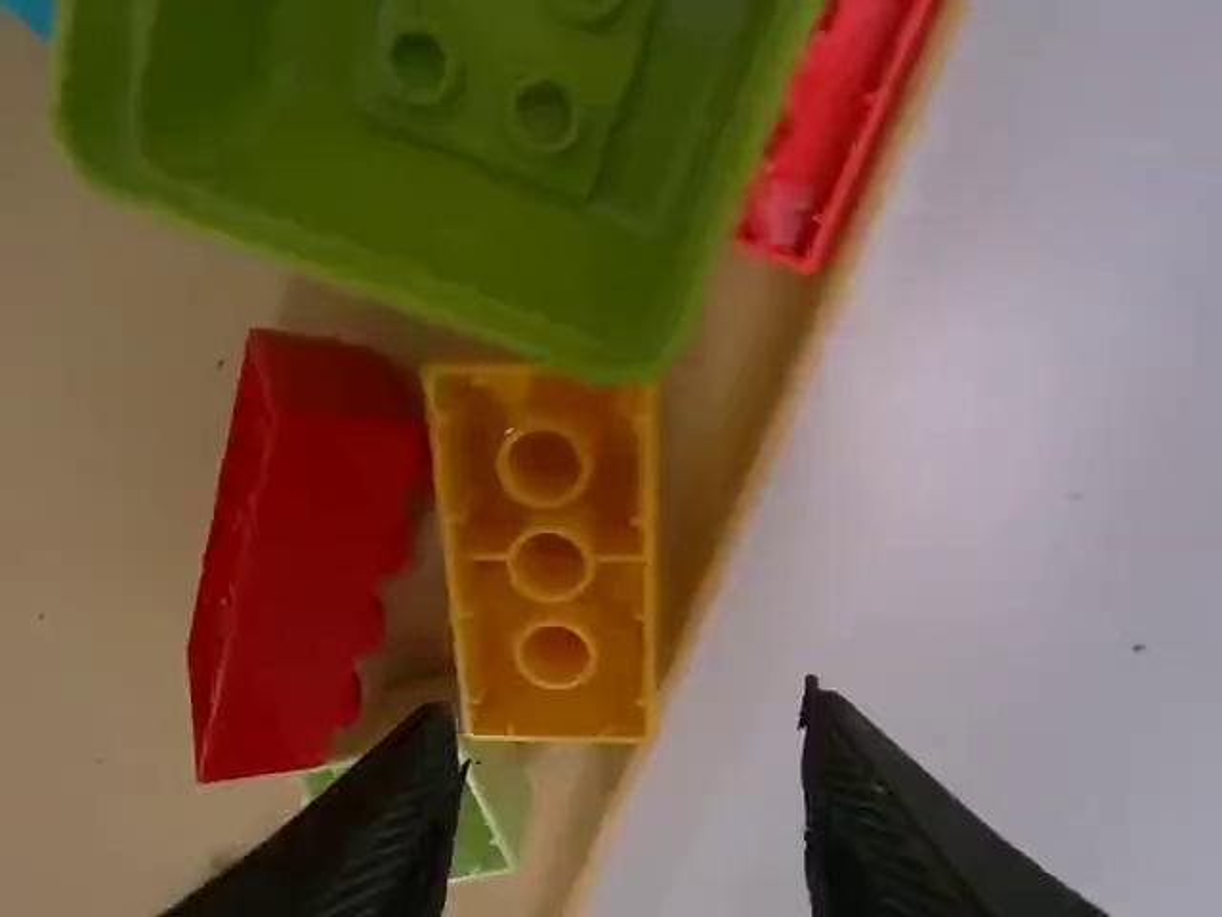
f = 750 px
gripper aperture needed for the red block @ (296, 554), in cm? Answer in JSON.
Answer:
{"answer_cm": 2.7}
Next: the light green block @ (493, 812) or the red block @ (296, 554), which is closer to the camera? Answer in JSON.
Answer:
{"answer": "red block"}
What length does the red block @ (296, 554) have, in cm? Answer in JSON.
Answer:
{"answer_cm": 7.0}
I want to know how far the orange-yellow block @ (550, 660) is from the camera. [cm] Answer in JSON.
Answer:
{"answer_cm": 12.2}
